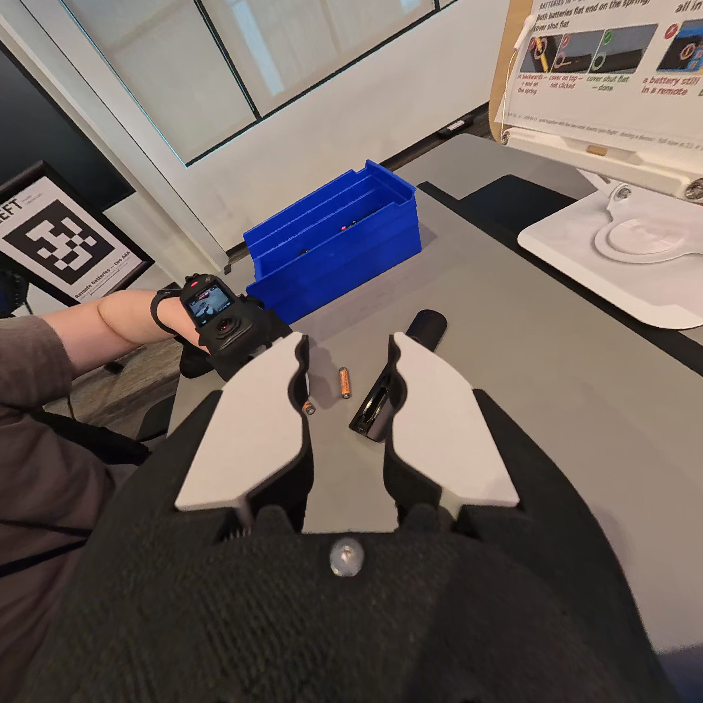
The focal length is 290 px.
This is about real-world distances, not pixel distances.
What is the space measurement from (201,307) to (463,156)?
643mm

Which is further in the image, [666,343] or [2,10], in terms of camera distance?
[2,10]

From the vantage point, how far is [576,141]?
0.258 meters

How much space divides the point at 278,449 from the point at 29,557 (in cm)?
48.7

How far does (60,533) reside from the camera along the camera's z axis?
368 mm

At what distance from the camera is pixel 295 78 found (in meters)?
2.233

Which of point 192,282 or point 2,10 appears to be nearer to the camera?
point 192,282

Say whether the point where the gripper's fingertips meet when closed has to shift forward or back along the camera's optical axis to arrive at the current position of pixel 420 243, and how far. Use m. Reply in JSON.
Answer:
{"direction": "forward", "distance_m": 0.325}

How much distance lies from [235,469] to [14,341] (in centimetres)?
53.8

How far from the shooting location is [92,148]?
1074mm

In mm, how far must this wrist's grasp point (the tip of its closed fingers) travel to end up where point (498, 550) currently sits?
104

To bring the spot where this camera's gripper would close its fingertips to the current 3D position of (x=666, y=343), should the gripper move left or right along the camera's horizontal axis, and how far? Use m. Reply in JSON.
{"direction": "right", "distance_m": 0.280}

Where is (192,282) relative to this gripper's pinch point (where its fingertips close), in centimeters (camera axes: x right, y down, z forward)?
(-15.8, -6.2, 15.0)

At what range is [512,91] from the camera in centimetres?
30.8

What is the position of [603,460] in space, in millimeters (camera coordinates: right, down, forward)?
(196, 85, 230)

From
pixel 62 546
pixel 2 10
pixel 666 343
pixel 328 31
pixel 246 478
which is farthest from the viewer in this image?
pixel 328 31

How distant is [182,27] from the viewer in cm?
193.3

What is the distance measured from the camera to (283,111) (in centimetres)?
229.0

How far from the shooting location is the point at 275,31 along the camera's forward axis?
6.741 feet

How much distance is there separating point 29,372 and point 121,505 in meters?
0.519

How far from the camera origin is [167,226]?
2.425 meters

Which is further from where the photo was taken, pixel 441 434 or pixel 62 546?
pixel 62 546

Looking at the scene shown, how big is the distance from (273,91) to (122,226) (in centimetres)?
157.2

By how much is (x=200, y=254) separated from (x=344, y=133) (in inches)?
63.88

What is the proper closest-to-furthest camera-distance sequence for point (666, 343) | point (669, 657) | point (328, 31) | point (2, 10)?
point (669, 657) → point (666, 343) → point (2, 10) → point (328, 31)

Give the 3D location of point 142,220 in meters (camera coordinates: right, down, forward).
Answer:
(-1.663, -1.041, 2.352)

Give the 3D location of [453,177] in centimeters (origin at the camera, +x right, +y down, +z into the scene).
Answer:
(20.5, -34.9, 59.1)
